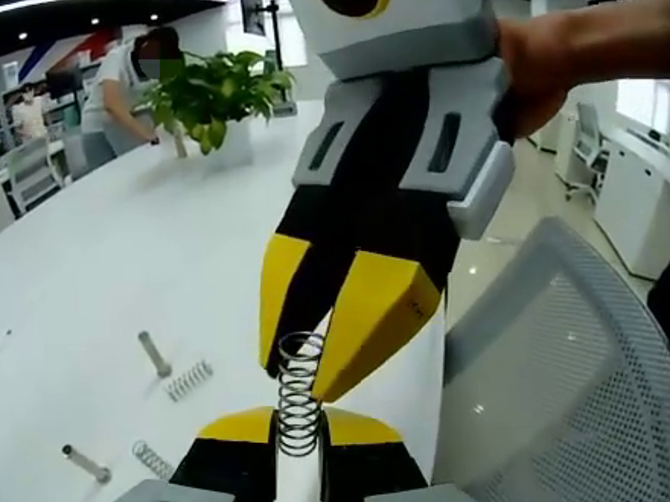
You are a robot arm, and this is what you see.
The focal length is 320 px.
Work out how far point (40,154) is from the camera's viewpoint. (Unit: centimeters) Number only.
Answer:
183.1
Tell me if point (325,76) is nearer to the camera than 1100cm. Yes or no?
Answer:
Yes
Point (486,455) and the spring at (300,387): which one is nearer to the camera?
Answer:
spring at (300,387)
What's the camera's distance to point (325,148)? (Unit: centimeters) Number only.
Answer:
12.9
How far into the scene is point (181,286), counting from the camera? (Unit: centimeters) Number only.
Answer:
39.6
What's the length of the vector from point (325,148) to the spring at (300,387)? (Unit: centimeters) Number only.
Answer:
9.2
